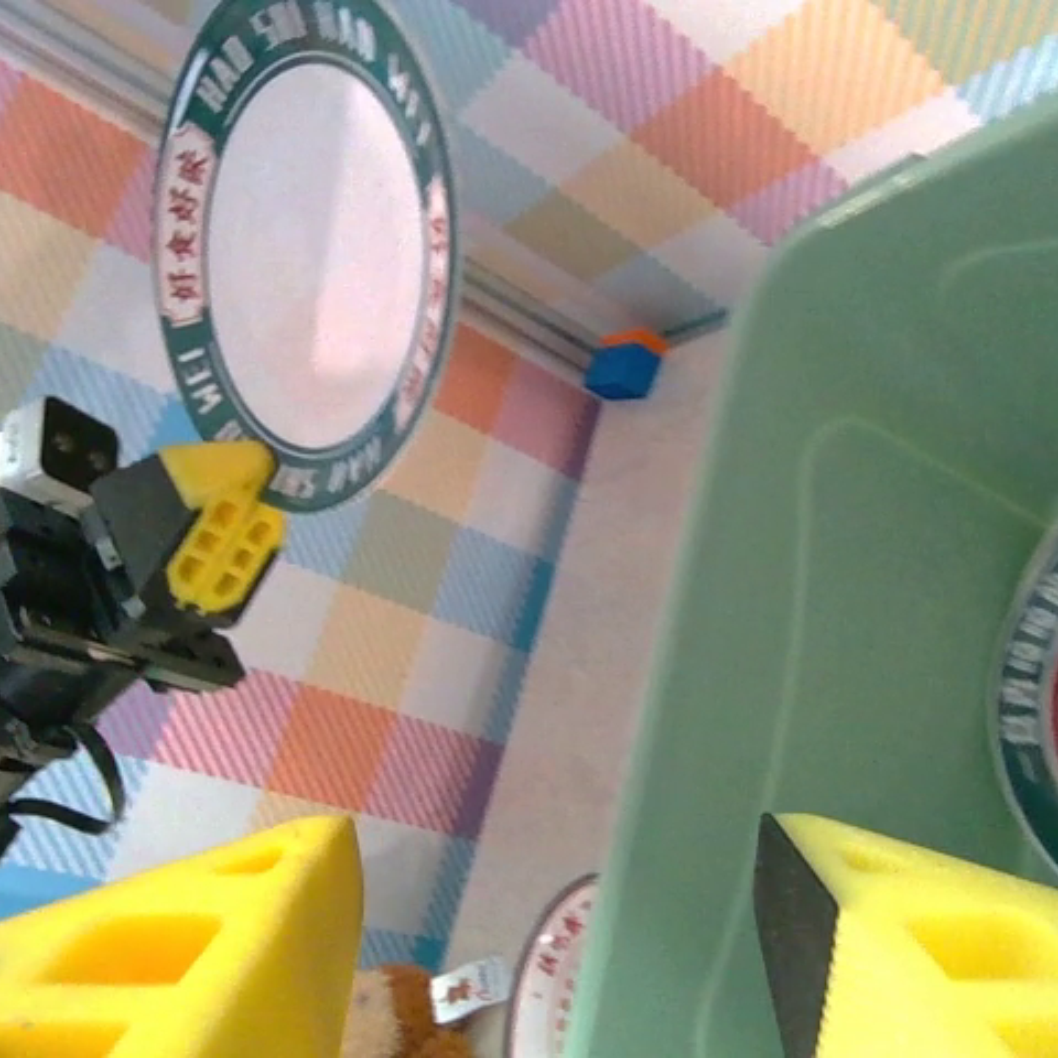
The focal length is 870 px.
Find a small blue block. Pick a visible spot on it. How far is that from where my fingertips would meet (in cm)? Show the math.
Where the fingertips would meet: at (558, 858), depth ≈ 9.3 cm
Small blue block: at (622, 373), depth ≈ 73.9 cm
Ahead = object depth - fingertip depth = 73.9 - 9.3 = 64.6 cm
Right of the fingertips ≈ 6.5 cm
Down from the fingertips ≈ -17.0 cm
Distance = sqrt(ahead^2 + right^2 + down^2) = sqrt(64.6^2 + 6.5^2 + (-17.0)^2) = 67.1 cm
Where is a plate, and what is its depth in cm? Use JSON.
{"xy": [303, 188], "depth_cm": 31.5}
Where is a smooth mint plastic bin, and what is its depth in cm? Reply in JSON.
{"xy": [1032, 303], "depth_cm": 30.5}
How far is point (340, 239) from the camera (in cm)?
30.7
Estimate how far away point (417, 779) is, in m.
0.750
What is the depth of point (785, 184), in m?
0.557
